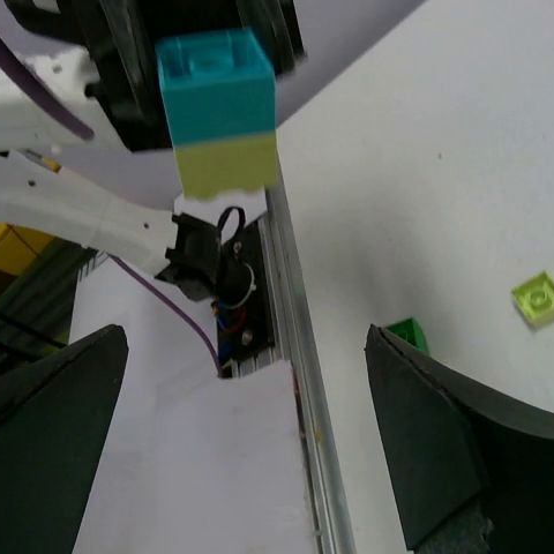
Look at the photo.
The green lego at 540,300 lies to the gripper's right.
The pale yellow-green lego at 240,164 lies roughly 0.054 m from the fingertips.
